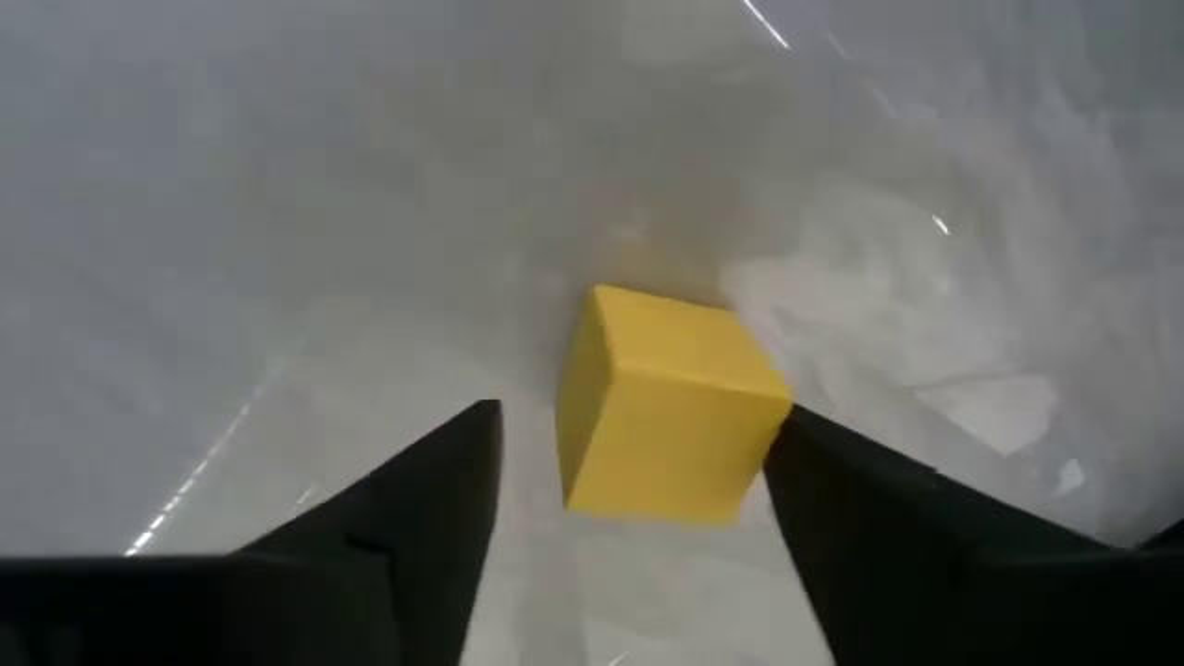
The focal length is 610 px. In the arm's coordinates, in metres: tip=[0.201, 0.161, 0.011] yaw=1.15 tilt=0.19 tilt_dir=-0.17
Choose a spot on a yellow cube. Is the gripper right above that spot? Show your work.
Yellow cube: at (670, 402)
Where the gripper would land: (645, 431)
Offset right in the picture ≈ 0.001 m
Offset up in the picture ≈ 0.018 m
Picture right, in the arm's axes = (cos(yaw), sin(yaw)) = (cos(1.15), sin(1.15)) = (0.408, 0.913)
Picture up, in the arm's axes = (-sin(yaw), cos(yaw)) = (-0.913, 0.408)
Move = offset right × picture right + offset up × picture up = 0.001 × (0.408, 0.913) + 0.018 × (-0.913, 0.408) = (-0.016, 0.008) m
Goal = tip + move = (0.201, 0.161) + (-0.016, 0.008) = (0.185, 0.169) m
Length of the move = √((-0.016)² + 0.008²) = 0.018 m
Lined up (within 0.02 m)? 0.018 < 0.02, so yes
